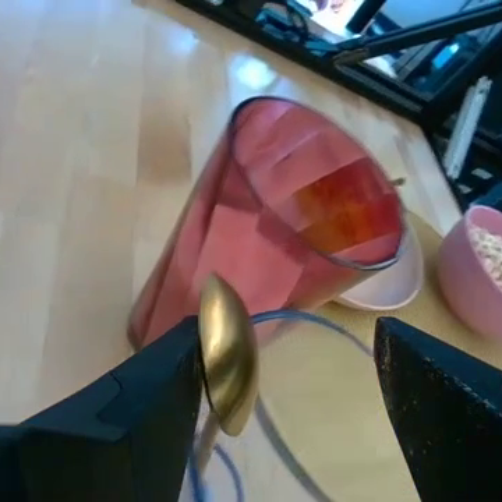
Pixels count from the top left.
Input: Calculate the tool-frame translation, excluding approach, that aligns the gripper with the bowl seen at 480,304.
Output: right by 22.2 cm, then down by 14.4 cm
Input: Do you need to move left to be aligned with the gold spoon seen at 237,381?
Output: yes
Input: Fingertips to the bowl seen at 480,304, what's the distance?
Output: 40.7 cm
